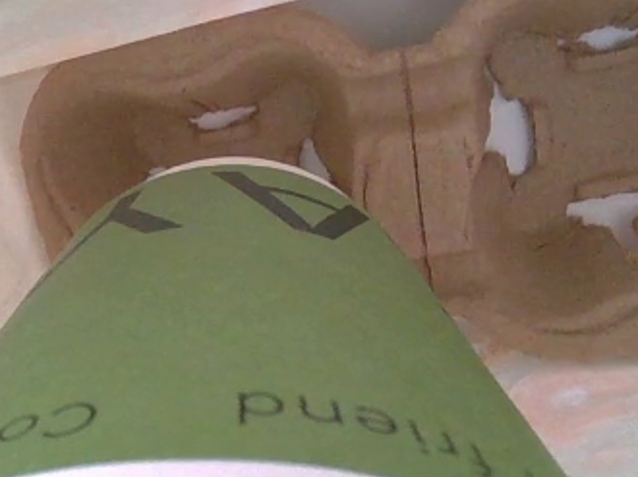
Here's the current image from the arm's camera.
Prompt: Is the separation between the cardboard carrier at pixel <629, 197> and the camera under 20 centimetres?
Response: Nope.

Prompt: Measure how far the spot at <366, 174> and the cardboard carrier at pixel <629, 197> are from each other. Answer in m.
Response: 0.085 metres.

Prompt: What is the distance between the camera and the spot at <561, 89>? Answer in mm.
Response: 242 millimetres.

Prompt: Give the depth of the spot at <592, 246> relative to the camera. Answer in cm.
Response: 24.9 centimetres.

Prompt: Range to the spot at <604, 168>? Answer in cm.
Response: 24.9 centimetres.

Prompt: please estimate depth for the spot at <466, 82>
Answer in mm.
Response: 222 millimetres.

